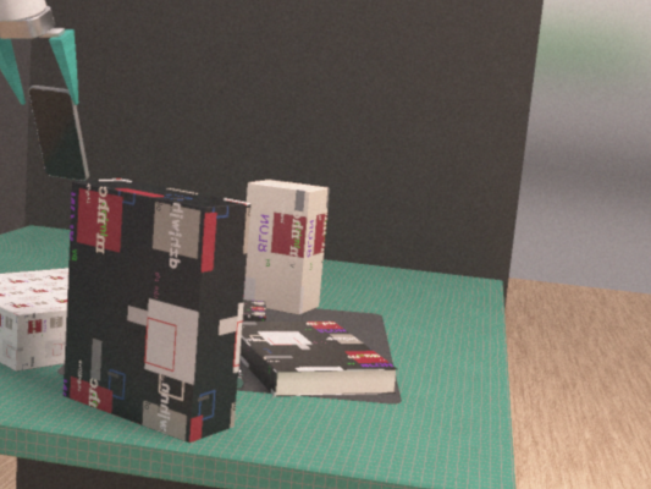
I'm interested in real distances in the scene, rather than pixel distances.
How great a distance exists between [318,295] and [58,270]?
1.195 feet

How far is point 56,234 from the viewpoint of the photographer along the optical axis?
1.783m

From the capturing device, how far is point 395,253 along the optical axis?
174.8 centimetres

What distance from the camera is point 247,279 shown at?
137.6 centimetres

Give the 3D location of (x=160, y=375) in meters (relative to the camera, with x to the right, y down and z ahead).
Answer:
(-0.143, 0.113, 0.874)

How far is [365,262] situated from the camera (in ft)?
5.769

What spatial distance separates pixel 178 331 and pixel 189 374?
37 mm

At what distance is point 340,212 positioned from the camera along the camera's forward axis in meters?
1.752

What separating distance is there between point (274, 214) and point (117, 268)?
18.66 inches

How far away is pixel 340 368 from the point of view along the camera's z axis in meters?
1.029

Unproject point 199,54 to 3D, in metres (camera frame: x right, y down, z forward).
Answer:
(-0.216, -0.327, 1.749)

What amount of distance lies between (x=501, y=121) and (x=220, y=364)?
94.6cm

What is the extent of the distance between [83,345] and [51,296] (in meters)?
0.179

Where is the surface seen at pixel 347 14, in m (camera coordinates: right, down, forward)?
(0.037, -0.384, 1.700)

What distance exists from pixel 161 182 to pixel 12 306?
78.4cm

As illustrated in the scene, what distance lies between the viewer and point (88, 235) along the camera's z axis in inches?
35.82

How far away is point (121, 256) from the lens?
34.96 inches

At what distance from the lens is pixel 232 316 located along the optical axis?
0.881 metres
